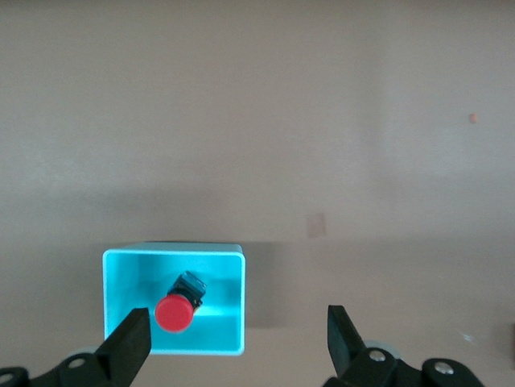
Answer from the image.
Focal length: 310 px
Query: For a 8 cm opening, is the red cap at (174, 310) narrow enough?
Result: Yes
